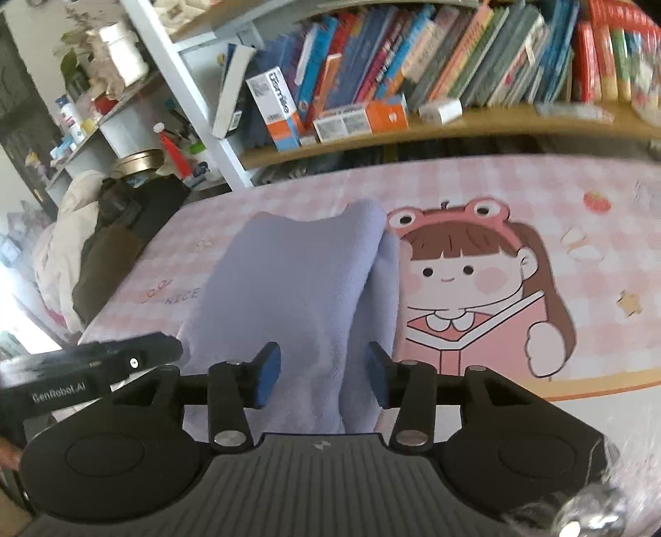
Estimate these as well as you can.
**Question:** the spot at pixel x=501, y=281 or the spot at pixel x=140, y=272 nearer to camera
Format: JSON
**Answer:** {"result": "spot at pixel x=501, y=281"}

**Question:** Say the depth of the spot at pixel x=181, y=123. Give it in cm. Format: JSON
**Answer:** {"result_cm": 72.1}

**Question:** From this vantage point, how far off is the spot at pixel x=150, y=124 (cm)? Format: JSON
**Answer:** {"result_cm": 76.3}

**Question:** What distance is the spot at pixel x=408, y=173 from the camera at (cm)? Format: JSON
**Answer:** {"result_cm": 39.1}

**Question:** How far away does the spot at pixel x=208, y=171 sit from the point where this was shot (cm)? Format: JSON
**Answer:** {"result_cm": 63.5}

